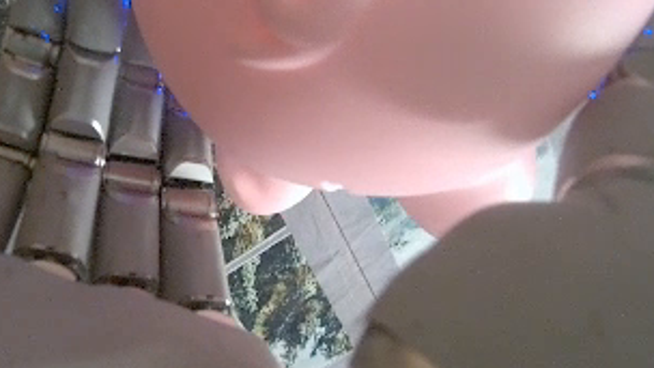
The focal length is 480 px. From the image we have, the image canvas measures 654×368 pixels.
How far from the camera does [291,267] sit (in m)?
0.617

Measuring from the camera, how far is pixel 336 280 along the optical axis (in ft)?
2.120

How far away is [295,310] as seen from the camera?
0.640 meters

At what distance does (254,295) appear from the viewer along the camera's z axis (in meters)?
0.612

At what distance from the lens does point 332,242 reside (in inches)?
24.61

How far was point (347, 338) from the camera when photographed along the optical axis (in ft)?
2.236
